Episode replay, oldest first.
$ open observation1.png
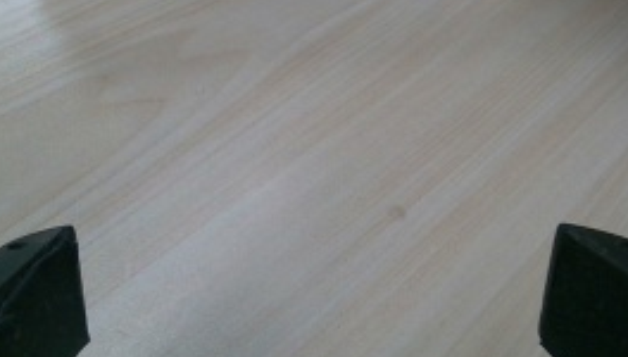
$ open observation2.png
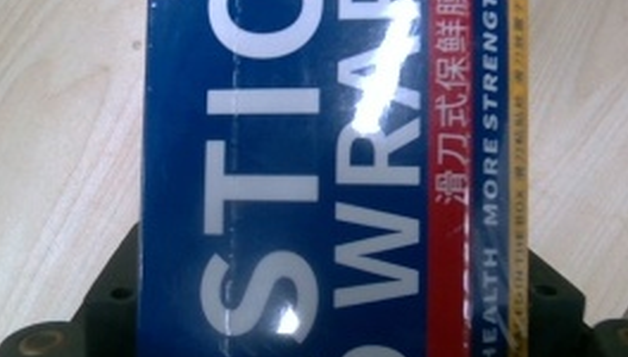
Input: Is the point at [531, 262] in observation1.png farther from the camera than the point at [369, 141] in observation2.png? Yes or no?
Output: Yes
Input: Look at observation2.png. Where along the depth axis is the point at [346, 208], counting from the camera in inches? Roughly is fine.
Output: 3 inches
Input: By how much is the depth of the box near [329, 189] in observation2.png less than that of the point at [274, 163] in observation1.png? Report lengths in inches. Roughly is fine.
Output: 5 inches
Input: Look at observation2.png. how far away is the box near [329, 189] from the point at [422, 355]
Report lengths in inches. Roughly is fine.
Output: 1 inch
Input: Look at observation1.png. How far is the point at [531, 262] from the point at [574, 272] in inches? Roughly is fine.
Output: 4 inches
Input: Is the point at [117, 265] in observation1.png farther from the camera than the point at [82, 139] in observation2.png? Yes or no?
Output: No
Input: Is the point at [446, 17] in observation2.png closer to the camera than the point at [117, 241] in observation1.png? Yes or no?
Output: Yes
